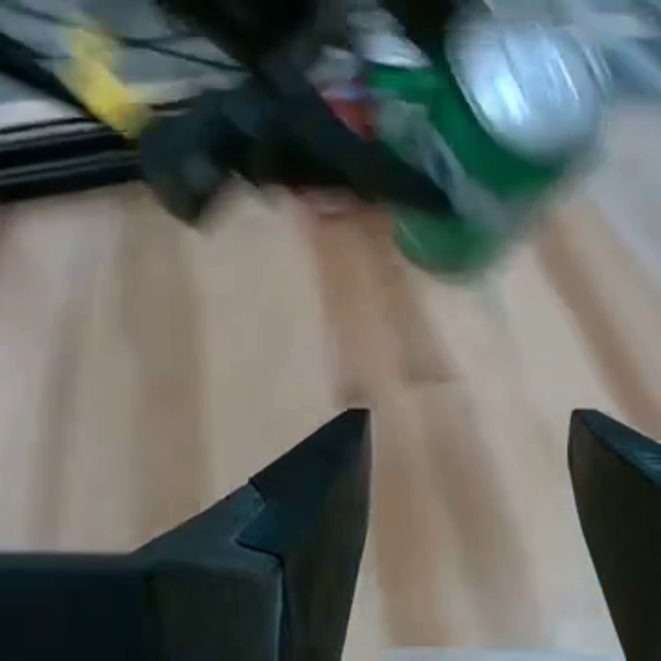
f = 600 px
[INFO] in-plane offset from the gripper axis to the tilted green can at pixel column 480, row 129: 1.1 centimeters right, then 5.0 centimeters up
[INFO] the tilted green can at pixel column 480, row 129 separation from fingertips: 12.1 centimeters
